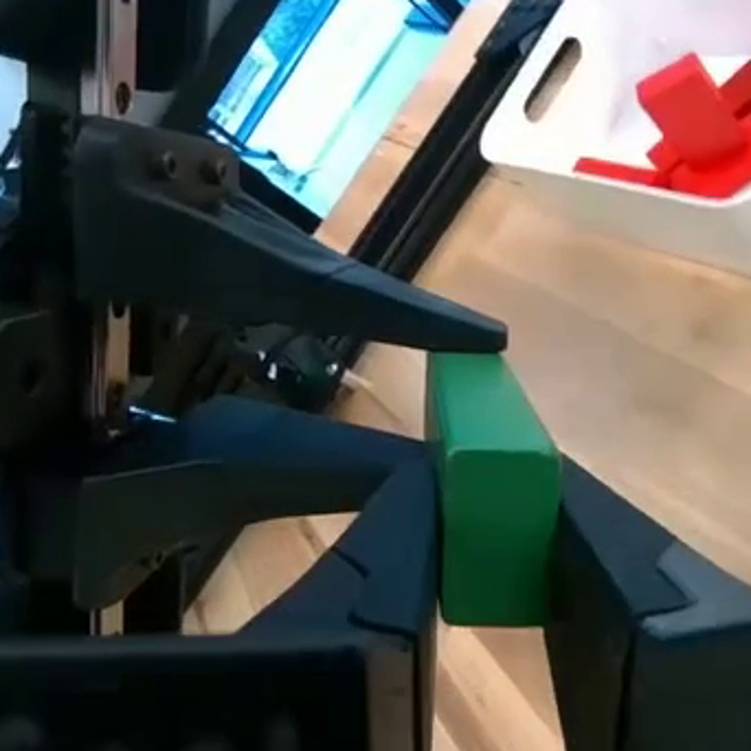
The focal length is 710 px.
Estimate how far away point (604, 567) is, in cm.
7.0
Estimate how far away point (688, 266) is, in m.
0.383
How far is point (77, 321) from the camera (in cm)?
14.4
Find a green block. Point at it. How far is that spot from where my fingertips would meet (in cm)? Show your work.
Where the fingertips would meet: at (483, 484), depth ≈ 10.9 cm
Green block: at (484, 431), depth ≈ 9.2 cm
Ahead = object depth − fingertip depth = 9.2 − 10.9 = -1.7 cm
Right of the fingertips ≈ -0.2 cm
Down from the fingertips ≈ -1.0 cm
Distance = √(ahead² + right² + down²) = √((-1.7)² + (-0.2)² + (-1.0)²) = 2.0 cm
